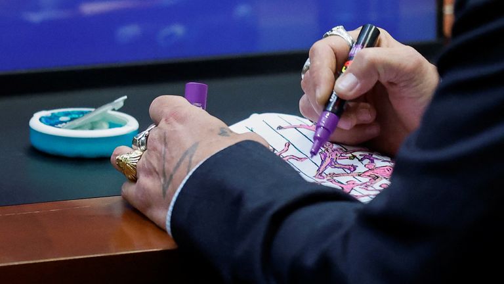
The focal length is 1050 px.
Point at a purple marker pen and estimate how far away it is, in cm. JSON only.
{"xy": [335, 100], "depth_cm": 94.0}
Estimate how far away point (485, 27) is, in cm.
65.9
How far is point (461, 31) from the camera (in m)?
0.673
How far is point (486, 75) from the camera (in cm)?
65.3
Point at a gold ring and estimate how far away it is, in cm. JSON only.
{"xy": [129, 164], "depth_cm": 88.5}
